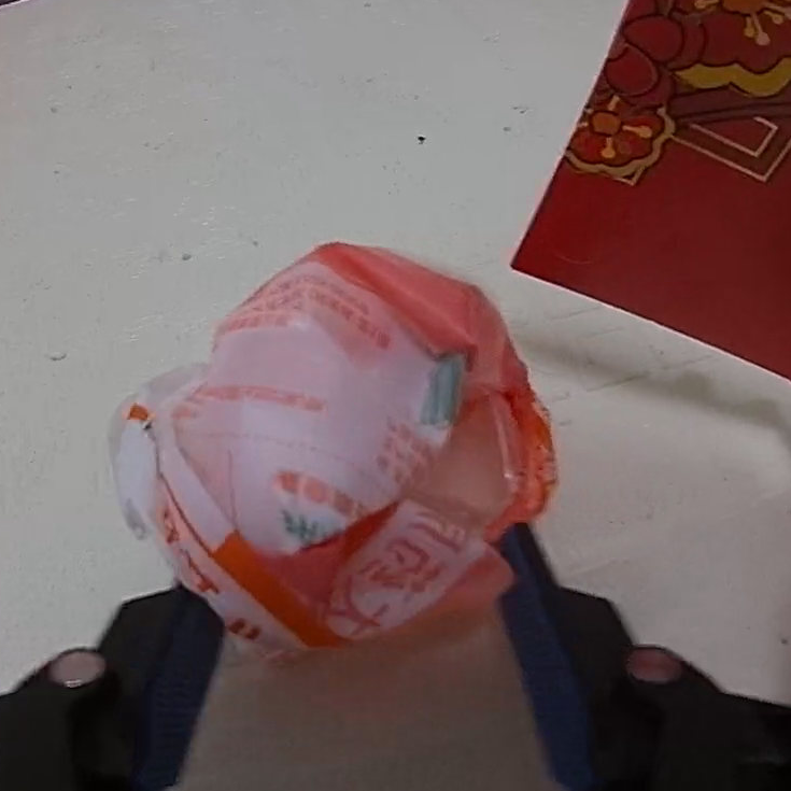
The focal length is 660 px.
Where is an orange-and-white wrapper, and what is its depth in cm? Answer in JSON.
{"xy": [336, 478], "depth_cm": 9.0}
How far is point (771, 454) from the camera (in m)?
0.152
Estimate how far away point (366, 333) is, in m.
0.101
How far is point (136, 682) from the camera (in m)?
0.077
